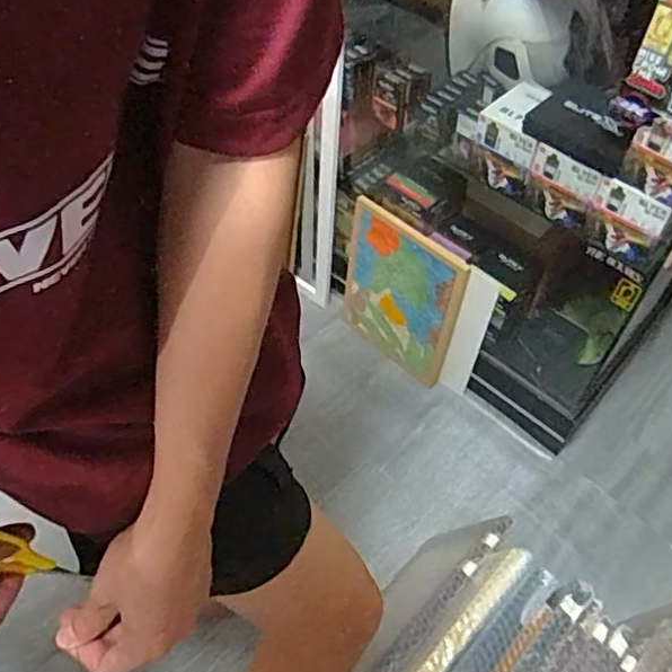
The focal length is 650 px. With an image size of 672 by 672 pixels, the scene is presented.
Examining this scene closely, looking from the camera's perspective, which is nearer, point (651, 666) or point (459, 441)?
point (651, 666)

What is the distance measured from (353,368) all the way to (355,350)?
46 millimetres

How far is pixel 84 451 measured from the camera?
41.2 centimetres

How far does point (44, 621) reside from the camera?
3.854ft

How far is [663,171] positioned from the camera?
31.92 inches

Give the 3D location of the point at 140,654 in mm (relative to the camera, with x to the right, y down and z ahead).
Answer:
(-129, 211, 451)

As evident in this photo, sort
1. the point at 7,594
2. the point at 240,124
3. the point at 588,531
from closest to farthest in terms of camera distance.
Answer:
the point at 240,124, the point at 7,594, the point at 588,531

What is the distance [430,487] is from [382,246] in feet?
1.63

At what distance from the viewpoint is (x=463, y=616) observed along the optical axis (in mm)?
832

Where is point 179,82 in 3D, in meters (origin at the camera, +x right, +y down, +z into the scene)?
(-0.073, -0.120, 0.306)

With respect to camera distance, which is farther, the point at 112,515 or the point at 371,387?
the point at 371,387

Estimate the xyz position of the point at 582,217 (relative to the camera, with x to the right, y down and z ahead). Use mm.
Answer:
(372, -180, 942)

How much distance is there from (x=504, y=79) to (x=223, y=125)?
88.3 cm

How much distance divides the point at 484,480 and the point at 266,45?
114.3 cm

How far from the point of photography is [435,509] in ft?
4.21

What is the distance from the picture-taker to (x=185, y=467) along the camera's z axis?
41.6 centimetres

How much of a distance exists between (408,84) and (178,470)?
0.87m

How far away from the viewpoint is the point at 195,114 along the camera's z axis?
0.31 m

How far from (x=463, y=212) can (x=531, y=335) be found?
281mm

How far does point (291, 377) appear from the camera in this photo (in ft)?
1.79

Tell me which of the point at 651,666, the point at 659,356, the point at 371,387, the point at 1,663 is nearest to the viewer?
the point at 651,666

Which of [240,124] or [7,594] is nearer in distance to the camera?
[240,124]

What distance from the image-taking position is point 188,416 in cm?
40.5
